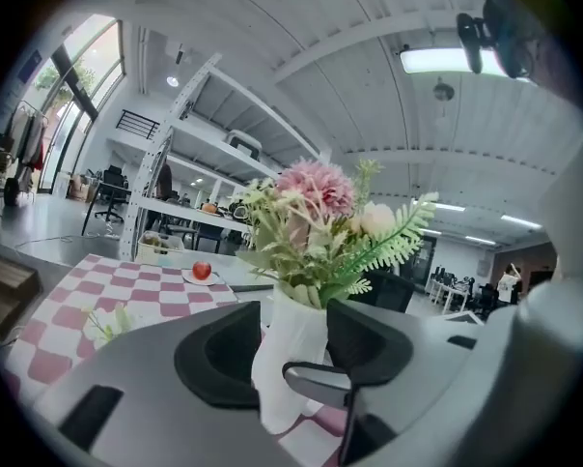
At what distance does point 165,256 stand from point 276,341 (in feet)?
2.601

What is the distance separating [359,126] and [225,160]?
2.144 metres

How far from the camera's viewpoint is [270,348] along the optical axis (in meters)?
0.130

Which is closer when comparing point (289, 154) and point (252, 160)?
point (252, 160)

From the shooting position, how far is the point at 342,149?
2.583m

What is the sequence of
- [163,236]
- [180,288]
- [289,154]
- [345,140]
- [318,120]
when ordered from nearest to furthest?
[180,288], [163,236], [289,154], [318,120], [345,140]

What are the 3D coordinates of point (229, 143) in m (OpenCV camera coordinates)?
(-0.441, -0.630, 0.885)

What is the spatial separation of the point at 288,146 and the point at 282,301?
1.479 meters

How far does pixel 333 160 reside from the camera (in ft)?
7.975

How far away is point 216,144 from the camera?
0.691 meters

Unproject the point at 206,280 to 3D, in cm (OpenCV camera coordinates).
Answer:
(-36.3, 20.2, 55.6)

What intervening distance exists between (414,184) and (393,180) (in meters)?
0.532

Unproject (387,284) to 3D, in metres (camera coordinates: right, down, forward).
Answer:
(0.643, 0.347, 0.841)

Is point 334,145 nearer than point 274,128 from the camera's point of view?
No

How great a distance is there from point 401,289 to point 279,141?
1558mm

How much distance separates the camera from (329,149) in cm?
228.9

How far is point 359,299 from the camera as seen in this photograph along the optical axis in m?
1.038

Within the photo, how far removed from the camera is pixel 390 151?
2047 mm

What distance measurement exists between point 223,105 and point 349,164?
2735 mm

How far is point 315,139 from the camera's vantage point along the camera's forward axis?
2.149 metres

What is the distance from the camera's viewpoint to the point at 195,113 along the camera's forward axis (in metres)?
0.935

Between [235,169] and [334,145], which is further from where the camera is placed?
[334,145]

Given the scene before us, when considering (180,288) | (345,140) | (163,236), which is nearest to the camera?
(180,288)
